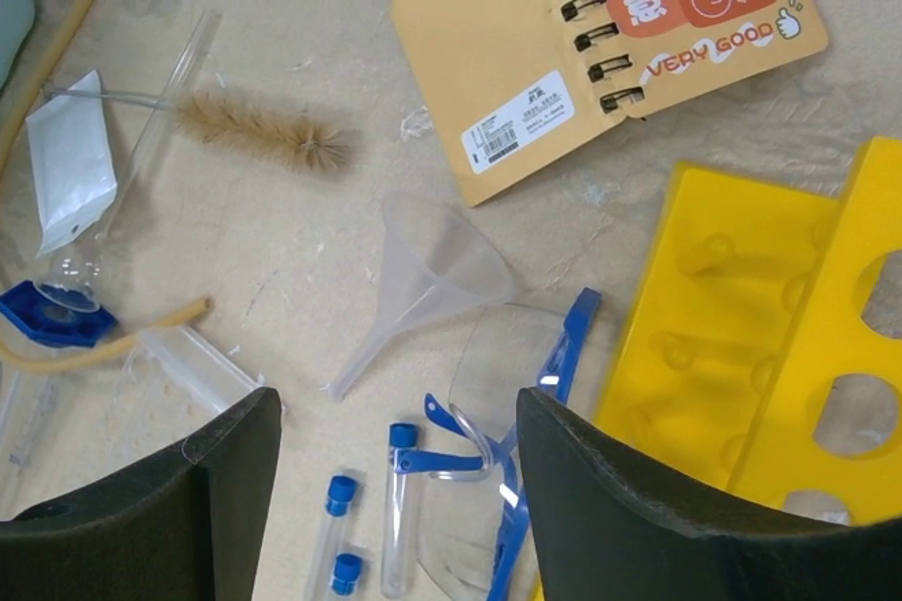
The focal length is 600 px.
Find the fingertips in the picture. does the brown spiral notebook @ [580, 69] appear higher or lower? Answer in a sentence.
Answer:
In the picture, the brown spiral notebook @ [580, 69] appears higher than the fingertips.
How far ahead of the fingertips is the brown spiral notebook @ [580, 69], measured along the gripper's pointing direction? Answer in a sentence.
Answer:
It's 0.137 metres.
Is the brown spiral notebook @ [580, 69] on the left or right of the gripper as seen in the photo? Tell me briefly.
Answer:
From what I can see, right.
